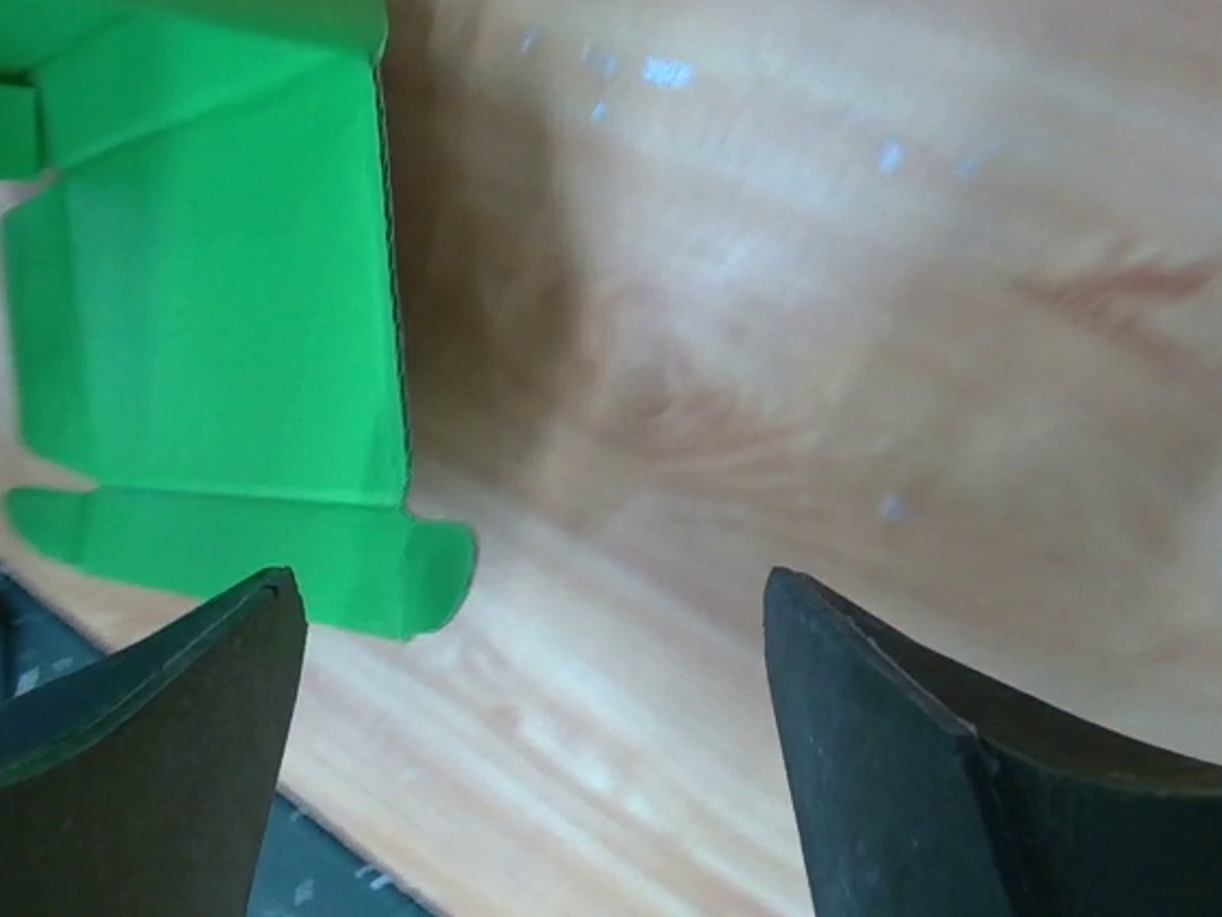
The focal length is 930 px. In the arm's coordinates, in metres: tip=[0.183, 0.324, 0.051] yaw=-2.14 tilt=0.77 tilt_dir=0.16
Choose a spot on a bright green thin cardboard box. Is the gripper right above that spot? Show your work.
Bright green thin cardboard box: at (167, 83)
Where the gripper would land: (613, 517)
Offset right in the image ~ -0.098 m
Offset up in the image ~ 0.082 m
Image right, in the arm's axes = (cos(yaw), sin(yaw)) = (cos(-2.14), sin(-2.14)) = (-0.539, -0.842)
Image up, in the arm's axes = (-sin(yaw), cos(yaw)) = (0.842, -0.539)
Move = offset right * image right + offset up * image up = -0.098 * (-0.539, -0.842) + 0.082 * (0.842, -0.539) = (0.122, 0.038) m
Target = tip + move = (0.183, 0.324) + (0.122, 0.038) = (0.305, 0.362) m
Length of the move = sqrt(0.122**2 + 0.038**2) = 0.128 m
Lined up (within 0.02 m)? 0.128 >= 0.02, so no
